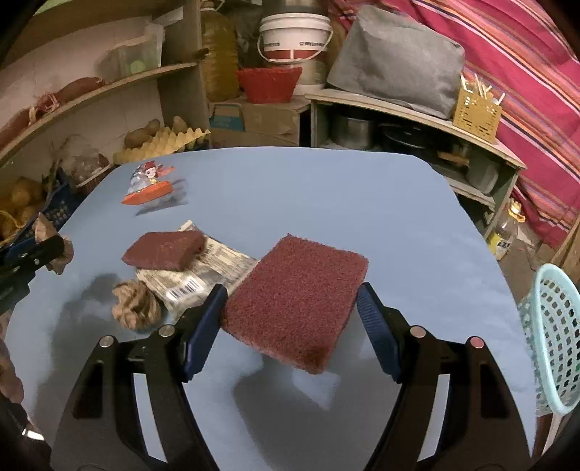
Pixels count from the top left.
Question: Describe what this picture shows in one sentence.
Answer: A black two-fingered gripper is held around a dark red block above a blue-grey table with wrappers and crumpled wads on it, with cluttered shelves behind.

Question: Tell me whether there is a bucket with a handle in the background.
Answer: Yes, a white bucket with a handle stands at the back.

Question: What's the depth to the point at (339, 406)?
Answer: 11.8 centimeters.

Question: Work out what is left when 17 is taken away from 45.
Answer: 28

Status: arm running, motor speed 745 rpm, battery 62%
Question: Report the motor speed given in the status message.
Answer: 745 rpm

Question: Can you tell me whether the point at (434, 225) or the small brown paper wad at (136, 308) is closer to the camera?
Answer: The small brown paper wad at (136, 308).

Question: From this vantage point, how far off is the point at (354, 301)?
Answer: 11.6 centimeters.

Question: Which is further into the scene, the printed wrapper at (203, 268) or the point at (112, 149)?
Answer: The point at (112, 149).

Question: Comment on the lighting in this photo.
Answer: The scene is evenly lit with soft, bright light.

